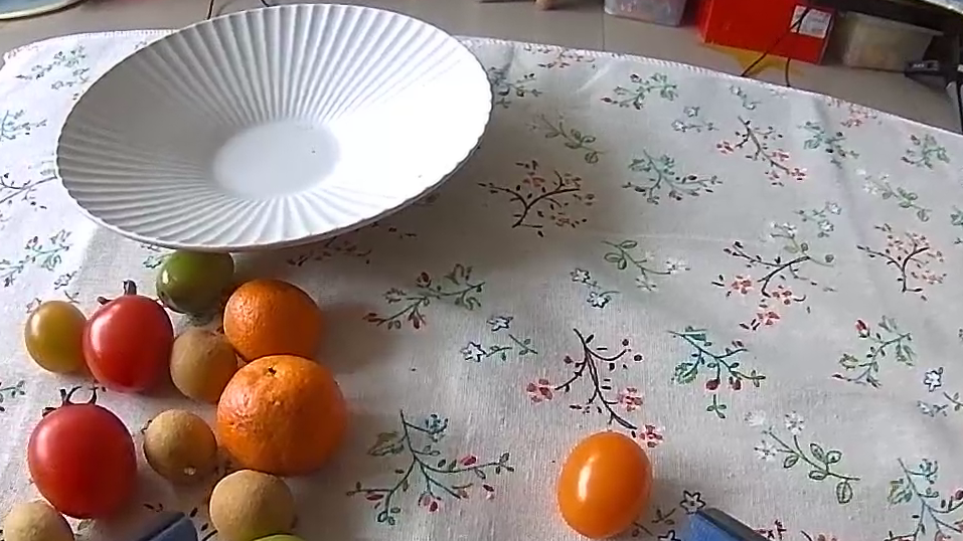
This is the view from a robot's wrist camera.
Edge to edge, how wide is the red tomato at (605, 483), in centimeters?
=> 3.0 cm
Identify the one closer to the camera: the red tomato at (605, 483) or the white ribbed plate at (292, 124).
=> The red tomato
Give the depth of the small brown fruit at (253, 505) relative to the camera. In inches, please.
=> 8.6 in
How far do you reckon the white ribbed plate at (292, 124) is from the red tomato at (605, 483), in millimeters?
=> 250 mm
